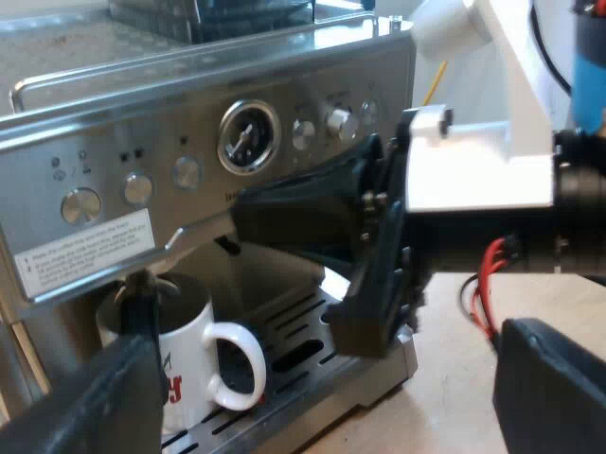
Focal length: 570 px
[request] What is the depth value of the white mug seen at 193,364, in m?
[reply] Around 0.412 meters.
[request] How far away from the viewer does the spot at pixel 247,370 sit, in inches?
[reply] That's 19.4 inches.
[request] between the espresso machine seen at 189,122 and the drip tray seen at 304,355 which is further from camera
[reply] The drip tray is farther.
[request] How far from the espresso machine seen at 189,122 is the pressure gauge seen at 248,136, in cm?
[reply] The distance is about 4.3 centimeters.
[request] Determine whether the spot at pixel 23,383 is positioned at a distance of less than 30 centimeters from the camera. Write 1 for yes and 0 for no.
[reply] 0
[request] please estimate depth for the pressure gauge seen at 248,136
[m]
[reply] It's about 0.340 meters away.
